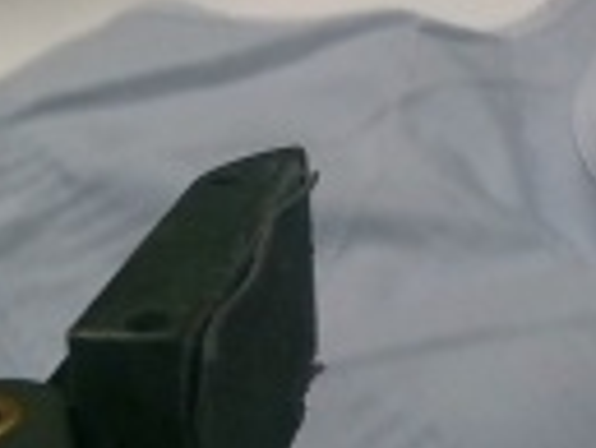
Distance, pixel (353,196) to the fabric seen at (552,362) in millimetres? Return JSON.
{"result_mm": 72}
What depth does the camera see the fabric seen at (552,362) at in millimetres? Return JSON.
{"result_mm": 186}
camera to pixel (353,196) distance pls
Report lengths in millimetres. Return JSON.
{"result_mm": 240}
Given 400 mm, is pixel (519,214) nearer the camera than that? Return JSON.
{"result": true}
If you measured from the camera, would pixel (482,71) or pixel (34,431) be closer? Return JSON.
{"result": "pixel (34,431)"}
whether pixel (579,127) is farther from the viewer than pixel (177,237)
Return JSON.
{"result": true}
